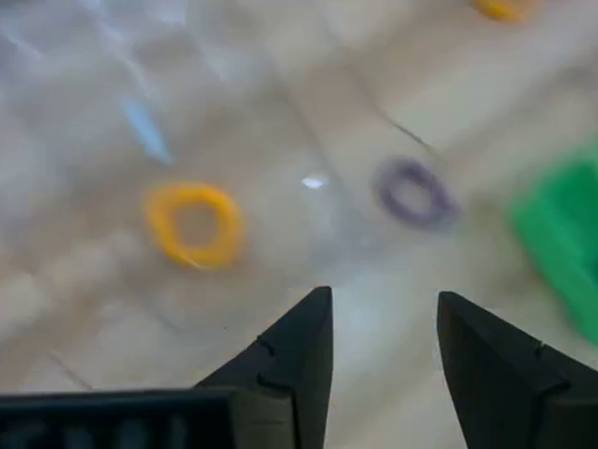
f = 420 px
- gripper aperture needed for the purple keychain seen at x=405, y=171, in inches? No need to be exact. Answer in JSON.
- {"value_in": 2}
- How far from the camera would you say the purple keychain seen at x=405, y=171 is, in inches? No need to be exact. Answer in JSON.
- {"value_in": 12}
